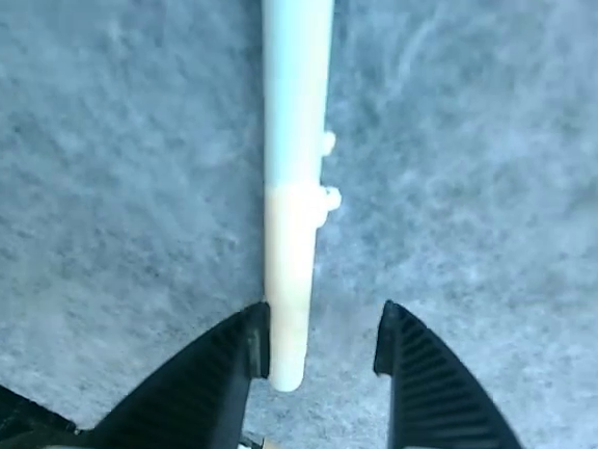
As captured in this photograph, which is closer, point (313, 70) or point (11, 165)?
point (313, 70)

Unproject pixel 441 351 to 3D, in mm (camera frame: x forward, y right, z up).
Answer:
(104, 32, -29)

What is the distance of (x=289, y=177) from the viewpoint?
10.6 cm

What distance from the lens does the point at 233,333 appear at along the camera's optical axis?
0.11 meters

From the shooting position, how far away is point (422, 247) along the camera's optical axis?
123 millimetres

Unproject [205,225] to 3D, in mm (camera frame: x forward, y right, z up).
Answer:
(123, -25, 0)

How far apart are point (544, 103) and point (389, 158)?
3.4cm

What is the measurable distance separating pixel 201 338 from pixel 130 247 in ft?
0.12

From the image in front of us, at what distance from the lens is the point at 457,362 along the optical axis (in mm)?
101

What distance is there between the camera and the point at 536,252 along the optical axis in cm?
12.2

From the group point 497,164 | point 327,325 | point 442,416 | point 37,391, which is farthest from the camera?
point 37,391

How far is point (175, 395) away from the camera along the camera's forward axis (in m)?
0.09

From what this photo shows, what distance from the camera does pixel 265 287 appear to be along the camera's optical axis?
129 mm

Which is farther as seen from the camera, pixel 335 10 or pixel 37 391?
pixel 37 391

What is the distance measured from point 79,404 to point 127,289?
0.221 ft

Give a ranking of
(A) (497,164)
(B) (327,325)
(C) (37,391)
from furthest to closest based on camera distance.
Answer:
(C) (37,391)
(B) (327,325)
(A) (497,164)

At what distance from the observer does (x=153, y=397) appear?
0.299ft

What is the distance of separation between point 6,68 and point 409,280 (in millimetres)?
110

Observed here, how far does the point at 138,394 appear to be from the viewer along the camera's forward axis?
3.59 inches

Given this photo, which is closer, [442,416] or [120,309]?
[442,416]

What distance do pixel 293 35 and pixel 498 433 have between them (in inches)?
3.24

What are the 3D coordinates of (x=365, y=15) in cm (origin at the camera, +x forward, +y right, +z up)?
(9.1, 1.3, 4.0)

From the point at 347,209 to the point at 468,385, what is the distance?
0.05 m
